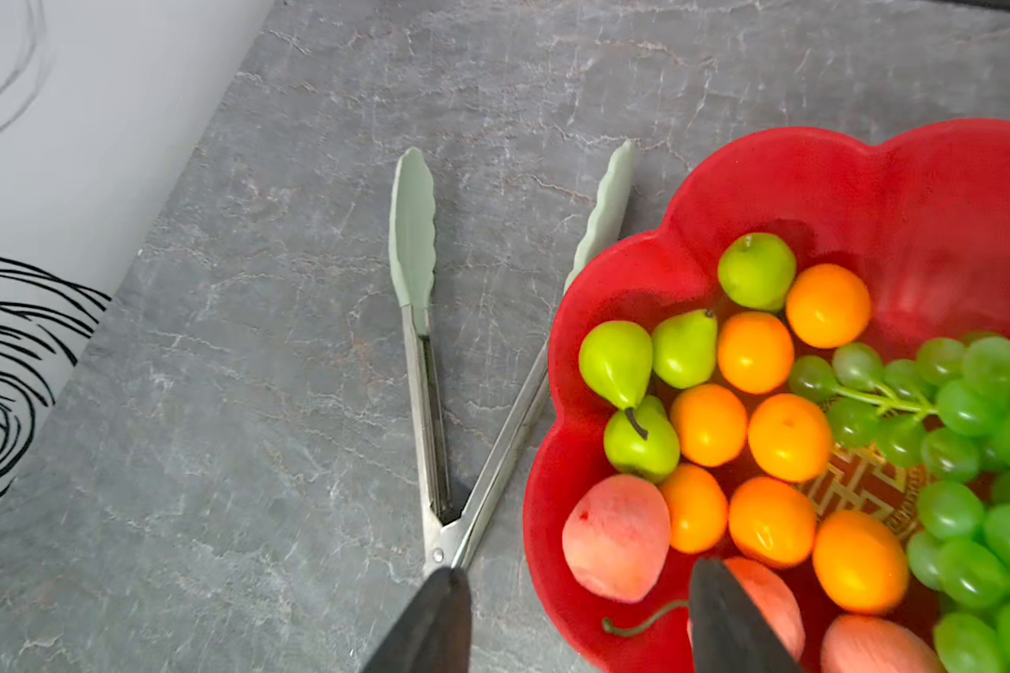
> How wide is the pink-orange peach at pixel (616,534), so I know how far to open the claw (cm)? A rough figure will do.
4 centimetres
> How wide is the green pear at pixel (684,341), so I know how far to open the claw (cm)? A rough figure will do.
3 centimetres
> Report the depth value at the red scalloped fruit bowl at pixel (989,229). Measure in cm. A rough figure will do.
20 centimetres
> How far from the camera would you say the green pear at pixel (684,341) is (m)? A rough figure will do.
0.23 metres
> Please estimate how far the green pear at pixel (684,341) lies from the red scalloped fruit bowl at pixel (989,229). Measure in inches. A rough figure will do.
5 inches
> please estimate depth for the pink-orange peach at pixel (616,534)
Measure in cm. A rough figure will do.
19 centimetres
